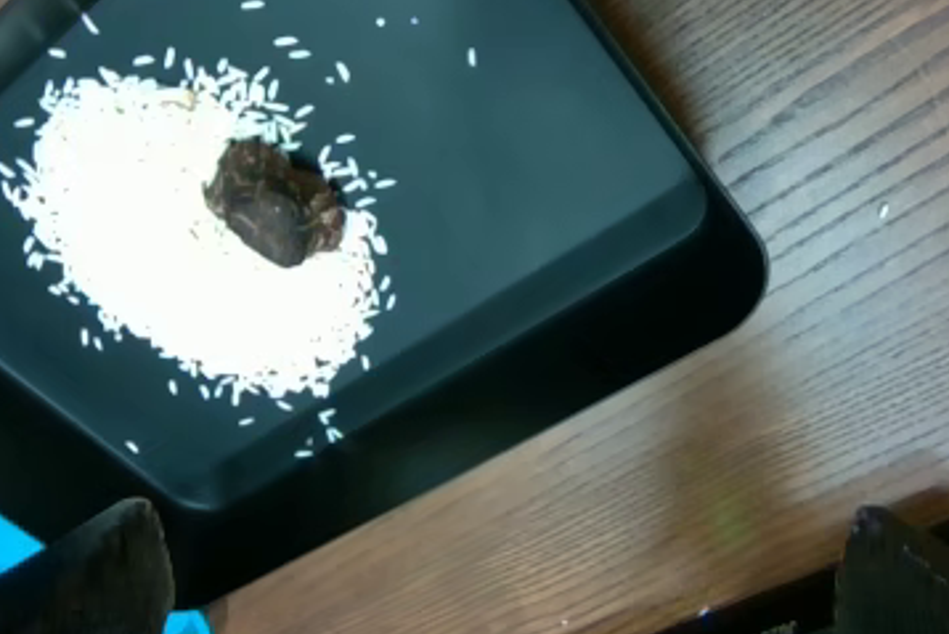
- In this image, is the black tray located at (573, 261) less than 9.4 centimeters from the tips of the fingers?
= no
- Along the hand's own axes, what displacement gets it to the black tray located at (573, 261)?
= 2.4 centimeters right, 5.5 centimeters down, 18.4 centimeters forward
